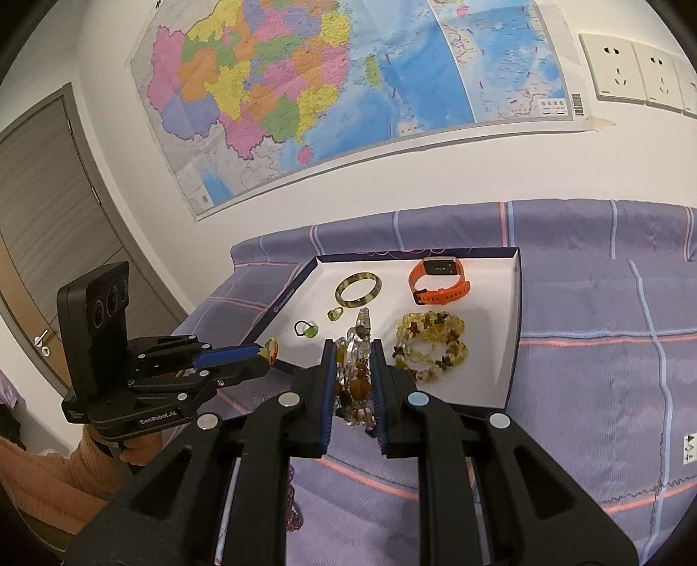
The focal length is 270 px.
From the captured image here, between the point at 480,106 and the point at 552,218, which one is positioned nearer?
the point at 480,106

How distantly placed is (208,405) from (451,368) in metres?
0.297

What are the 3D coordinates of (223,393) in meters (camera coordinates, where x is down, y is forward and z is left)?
(0.146, 0.295, 0.165)

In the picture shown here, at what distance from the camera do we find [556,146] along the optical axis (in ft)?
0.756

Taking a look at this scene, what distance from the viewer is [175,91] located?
41.7 cm

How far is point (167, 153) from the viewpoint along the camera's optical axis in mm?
588

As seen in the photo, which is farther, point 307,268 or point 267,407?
point 307,268

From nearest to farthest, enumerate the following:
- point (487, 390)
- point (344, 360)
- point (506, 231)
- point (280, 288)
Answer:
point (344, 360)
point (487, 390)
point (506, 231)
point (280, 288)

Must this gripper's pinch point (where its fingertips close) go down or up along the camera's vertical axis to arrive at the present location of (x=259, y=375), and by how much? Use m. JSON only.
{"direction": "down", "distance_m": 0.036}

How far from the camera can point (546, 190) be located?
0.272 meters

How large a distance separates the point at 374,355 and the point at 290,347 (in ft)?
0.768

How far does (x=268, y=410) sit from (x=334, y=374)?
30 mm

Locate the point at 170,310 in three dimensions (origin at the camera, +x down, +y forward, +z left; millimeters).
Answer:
(174, 1295, 1055)

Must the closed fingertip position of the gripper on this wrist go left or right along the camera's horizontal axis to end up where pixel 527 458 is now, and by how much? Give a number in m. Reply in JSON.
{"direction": "right", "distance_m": 0.046}

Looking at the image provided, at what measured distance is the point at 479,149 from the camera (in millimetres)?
291

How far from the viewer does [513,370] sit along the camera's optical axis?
0.158m

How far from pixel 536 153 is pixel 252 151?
1.594 feet

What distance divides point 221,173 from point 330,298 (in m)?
0.426

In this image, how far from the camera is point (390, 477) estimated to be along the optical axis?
0.159m

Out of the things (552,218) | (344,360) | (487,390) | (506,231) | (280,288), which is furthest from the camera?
(280,288)

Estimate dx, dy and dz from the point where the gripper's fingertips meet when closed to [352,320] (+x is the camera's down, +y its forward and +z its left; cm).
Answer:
(1.1, 18.7, 0.0)

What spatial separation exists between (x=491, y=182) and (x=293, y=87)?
0.328 metres

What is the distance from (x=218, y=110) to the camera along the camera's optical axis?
41.7 cm

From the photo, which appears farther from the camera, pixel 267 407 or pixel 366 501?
pixel 366 501

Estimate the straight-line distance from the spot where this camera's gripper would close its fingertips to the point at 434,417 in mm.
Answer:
65

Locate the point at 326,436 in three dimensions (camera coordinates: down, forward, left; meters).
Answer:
(0.044, 0.067, 0.007)

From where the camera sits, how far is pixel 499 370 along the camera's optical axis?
193 mm
